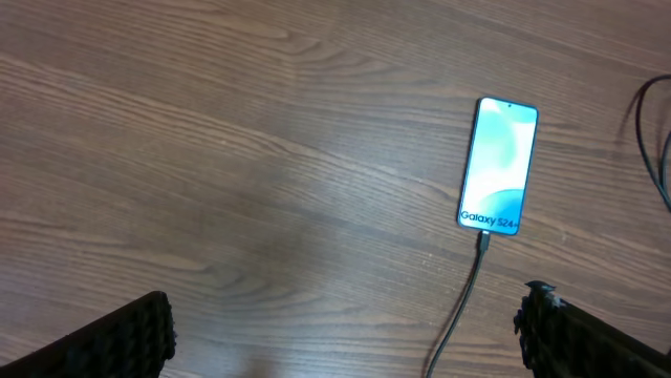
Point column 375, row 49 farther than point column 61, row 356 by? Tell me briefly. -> Roughly 344 millimeters.
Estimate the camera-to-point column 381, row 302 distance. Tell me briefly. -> Somewhere near 399 millimeters.
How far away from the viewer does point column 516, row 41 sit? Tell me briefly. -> That's 417 millimeters.
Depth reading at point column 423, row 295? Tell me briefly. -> It's roughly 403 millimeters from the lens.
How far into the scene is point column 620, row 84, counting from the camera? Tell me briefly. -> 426 millimeters or so.
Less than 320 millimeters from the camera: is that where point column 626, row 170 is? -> no
